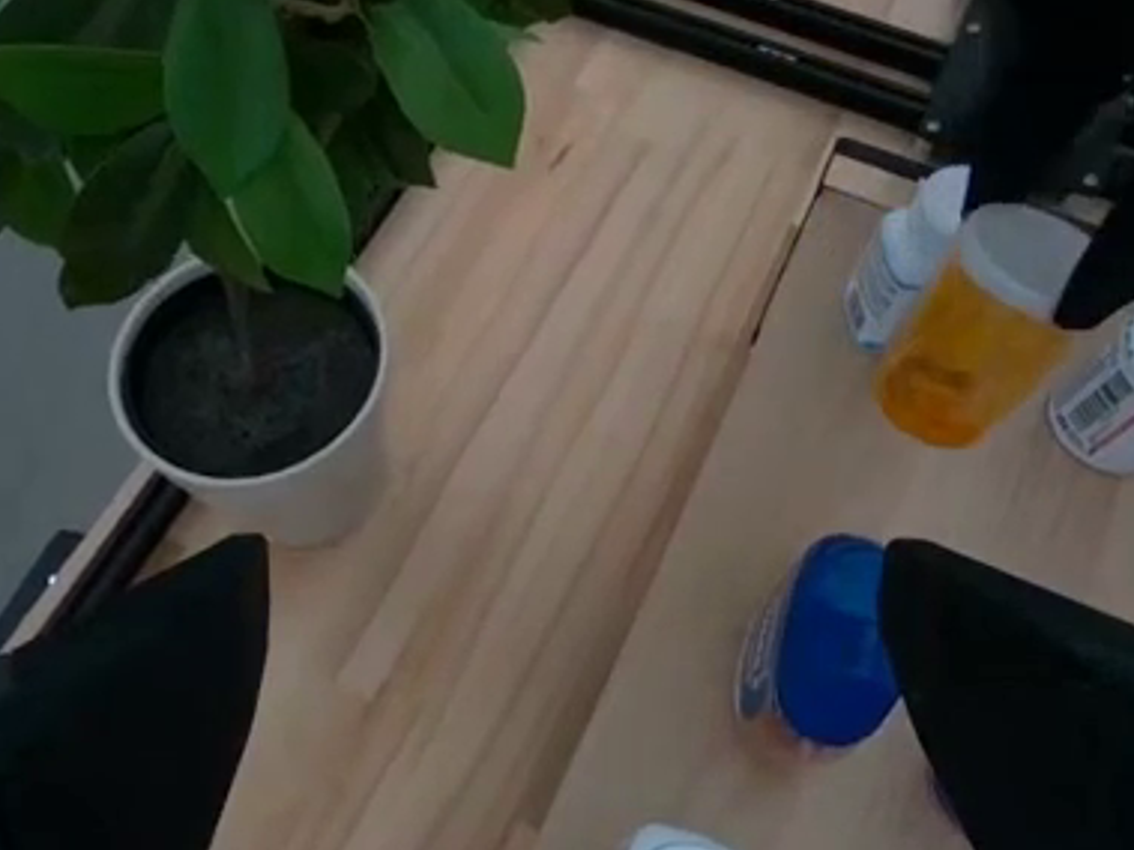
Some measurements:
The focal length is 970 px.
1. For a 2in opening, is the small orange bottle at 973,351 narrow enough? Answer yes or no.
Yes
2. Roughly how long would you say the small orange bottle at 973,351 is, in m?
I'd guess 0.076m.
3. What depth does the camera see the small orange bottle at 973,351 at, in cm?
Roughly 28.0cm from the viewpoint.
